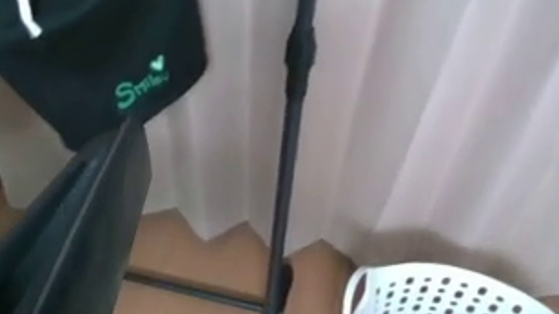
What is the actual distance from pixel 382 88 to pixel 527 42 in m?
0.266

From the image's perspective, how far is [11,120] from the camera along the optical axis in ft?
4.105

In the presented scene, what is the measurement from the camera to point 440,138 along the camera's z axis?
3.483ft

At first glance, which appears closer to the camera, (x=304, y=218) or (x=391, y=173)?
(x=391, y=173)

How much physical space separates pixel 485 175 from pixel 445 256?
0.289 meters

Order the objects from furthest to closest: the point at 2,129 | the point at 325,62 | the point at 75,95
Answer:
the point at 2,129 → the point at 325,62 → the point at 75,95

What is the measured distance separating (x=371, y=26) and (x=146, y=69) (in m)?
0.373

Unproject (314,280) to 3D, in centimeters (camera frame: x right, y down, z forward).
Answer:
(8.8, 29.6, 140.8)

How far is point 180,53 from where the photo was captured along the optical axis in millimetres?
891

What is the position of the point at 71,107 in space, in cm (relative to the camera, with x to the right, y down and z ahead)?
(-28.3, -6.7, 83.1)

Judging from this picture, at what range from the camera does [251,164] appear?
1.307m

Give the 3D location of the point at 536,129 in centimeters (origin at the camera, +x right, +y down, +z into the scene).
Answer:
(43.5, -4.6, 96.8)

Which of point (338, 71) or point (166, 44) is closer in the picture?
point (166, 44)

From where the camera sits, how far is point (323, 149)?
1.187 metres

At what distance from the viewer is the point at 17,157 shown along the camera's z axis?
1.325 m

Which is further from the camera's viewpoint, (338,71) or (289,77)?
(338,71)

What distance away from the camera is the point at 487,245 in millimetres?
1245

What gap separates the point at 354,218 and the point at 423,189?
196mm

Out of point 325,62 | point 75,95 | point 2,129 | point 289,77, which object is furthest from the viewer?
point 2,129

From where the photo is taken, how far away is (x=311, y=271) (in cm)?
142.1

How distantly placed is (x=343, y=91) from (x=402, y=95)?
0.111 meters

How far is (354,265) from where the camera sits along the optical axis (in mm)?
1440

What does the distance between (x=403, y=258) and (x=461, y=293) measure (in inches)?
11.68
